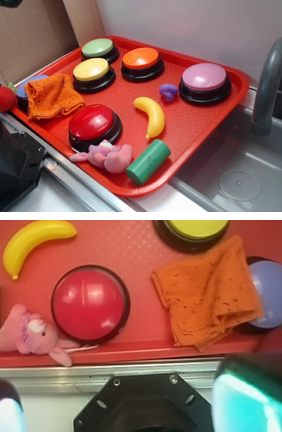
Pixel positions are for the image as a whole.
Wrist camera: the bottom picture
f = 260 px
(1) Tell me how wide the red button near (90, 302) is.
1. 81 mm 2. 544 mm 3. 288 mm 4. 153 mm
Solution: 1
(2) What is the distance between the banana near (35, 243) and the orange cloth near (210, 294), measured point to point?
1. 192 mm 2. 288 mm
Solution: 1
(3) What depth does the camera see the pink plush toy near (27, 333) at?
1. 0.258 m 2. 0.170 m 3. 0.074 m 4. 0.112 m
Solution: 1
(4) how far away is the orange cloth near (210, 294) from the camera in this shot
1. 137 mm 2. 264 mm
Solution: 2
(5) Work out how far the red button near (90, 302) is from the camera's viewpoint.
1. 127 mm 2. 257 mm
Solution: 2
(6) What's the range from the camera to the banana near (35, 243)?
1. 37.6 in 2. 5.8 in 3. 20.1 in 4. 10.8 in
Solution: 4
